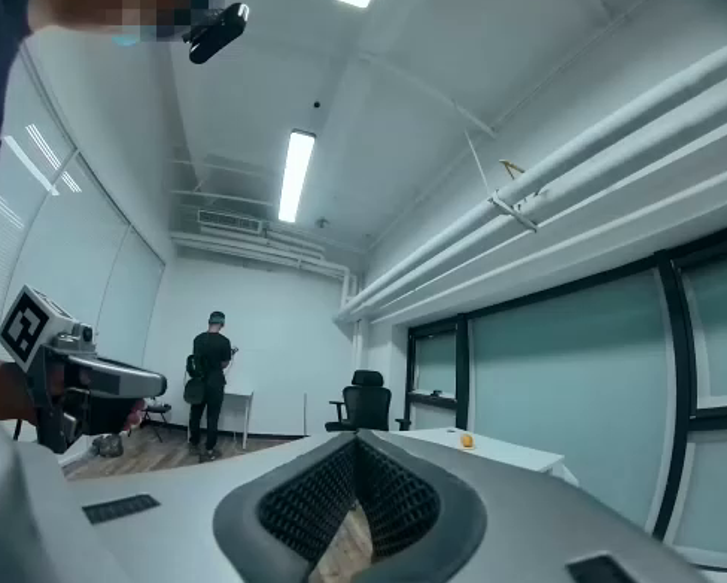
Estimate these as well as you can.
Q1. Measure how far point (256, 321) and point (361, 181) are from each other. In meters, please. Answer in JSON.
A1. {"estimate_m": 2.53}

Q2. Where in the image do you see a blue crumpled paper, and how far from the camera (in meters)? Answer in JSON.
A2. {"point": null, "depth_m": null}

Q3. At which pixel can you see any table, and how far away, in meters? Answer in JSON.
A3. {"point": [519, 458], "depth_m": 0.81}

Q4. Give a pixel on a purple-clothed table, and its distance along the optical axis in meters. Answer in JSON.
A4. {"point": null, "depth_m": null}

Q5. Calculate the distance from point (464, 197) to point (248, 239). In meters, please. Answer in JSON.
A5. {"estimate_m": 2.81}

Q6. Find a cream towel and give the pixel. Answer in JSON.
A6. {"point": null}

